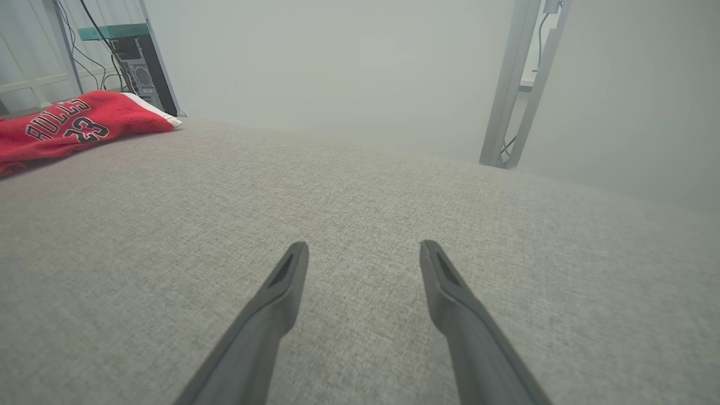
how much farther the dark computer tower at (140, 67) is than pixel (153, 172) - 94.1 centimeters.
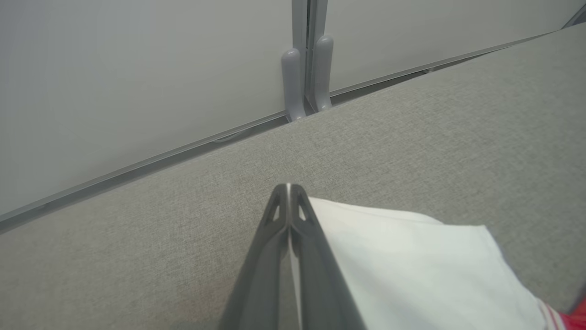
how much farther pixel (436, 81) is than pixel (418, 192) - 6.5 centimeters.
